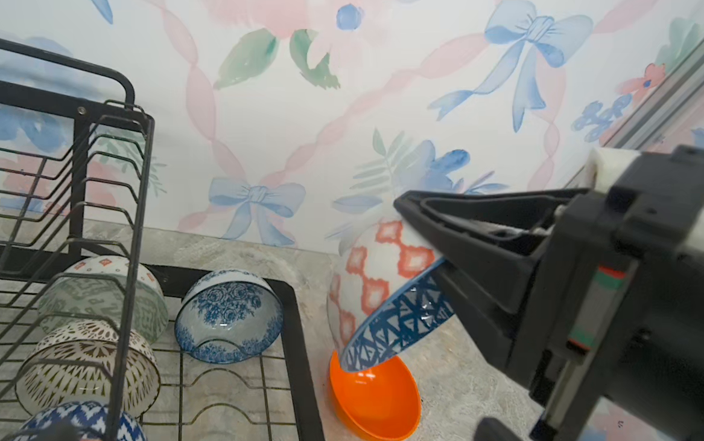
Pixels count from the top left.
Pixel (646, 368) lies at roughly 0.145 m from the camera.
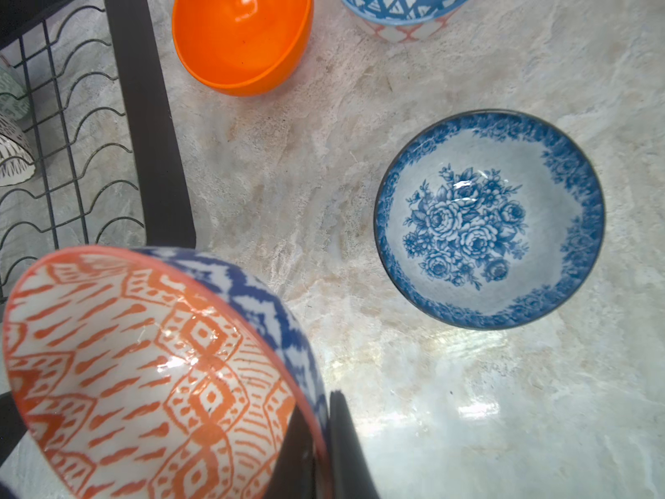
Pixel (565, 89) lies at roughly 0.208 m from the camera.
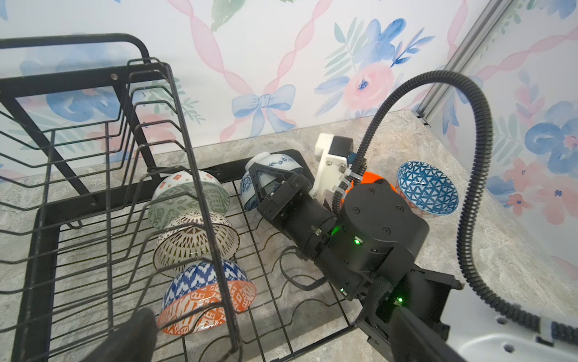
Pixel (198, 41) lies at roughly 0.381 m from the camera.
